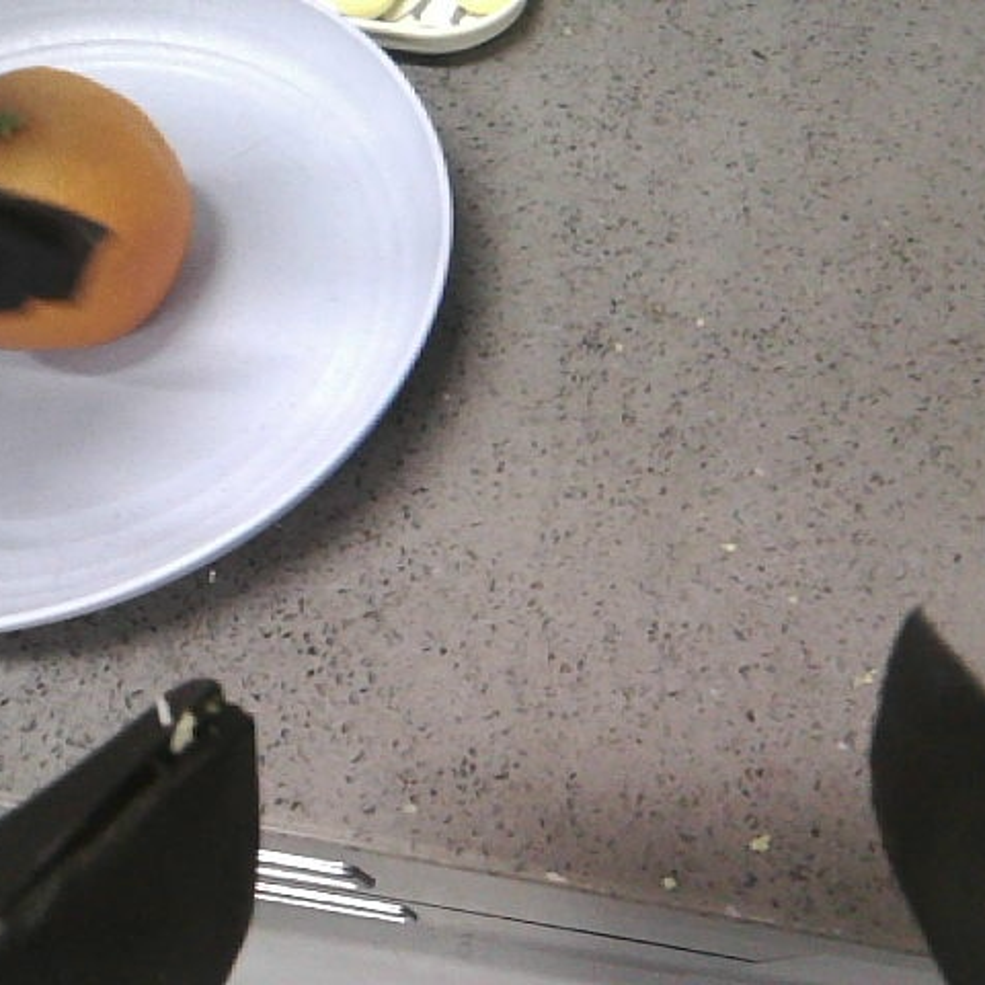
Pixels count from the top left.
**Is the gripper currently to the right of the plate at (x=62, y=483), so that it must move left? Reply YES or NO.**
YES

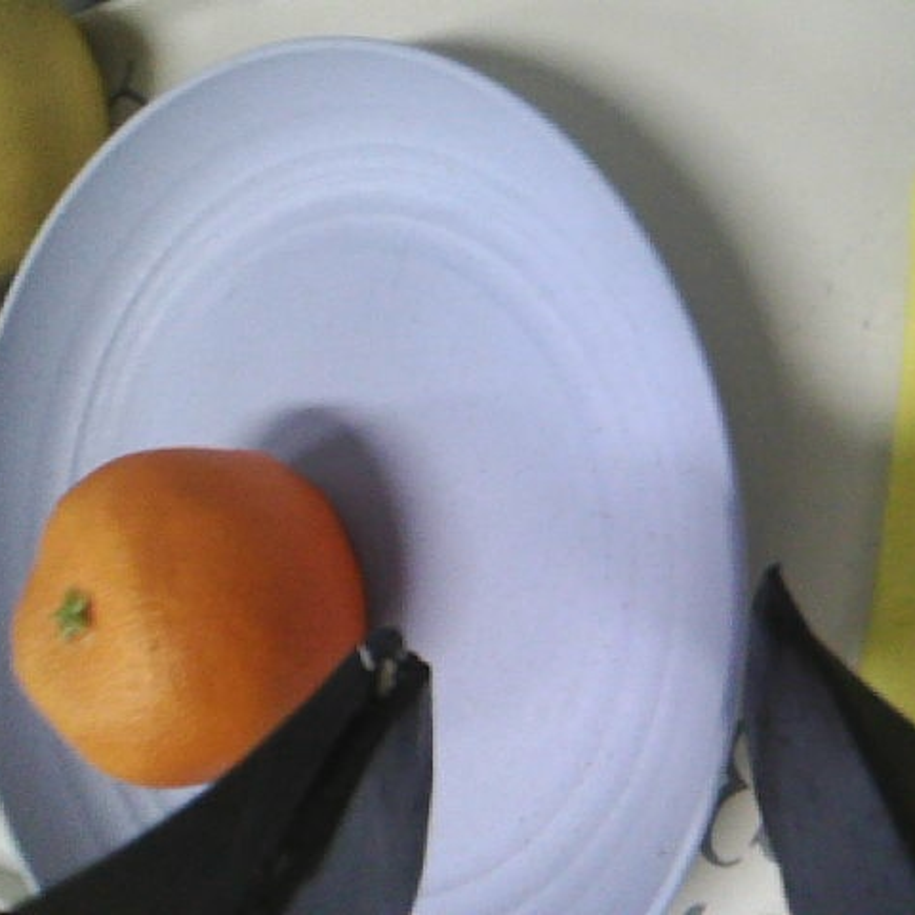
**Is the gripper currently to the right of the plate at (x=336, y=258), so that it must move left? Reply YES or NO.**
YES

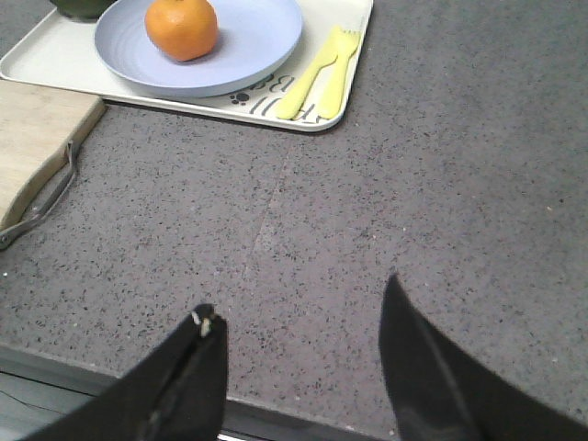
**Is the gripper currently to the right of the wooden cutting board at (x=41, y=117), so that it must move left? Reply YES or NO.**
YES

